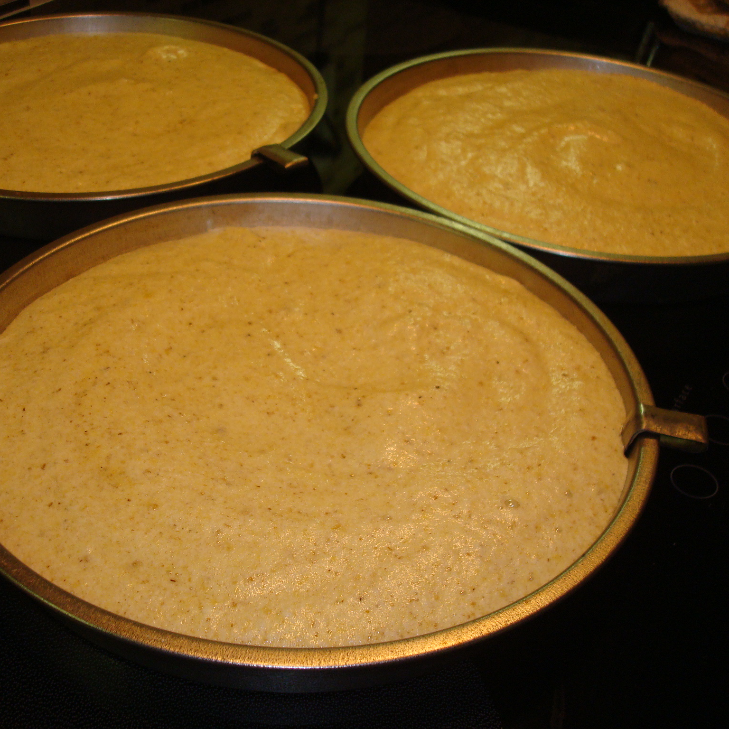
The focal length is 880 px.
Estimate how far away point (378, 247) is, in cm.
37.4
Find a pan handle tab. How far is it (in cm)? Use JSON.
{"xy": [666, 429], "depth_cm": 27.5}
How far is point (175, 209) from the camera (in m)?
0.36
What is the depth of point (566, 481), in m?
0.29
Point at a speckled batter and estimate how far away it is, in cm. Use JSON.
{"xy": [294, 437], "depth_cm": 29.4}
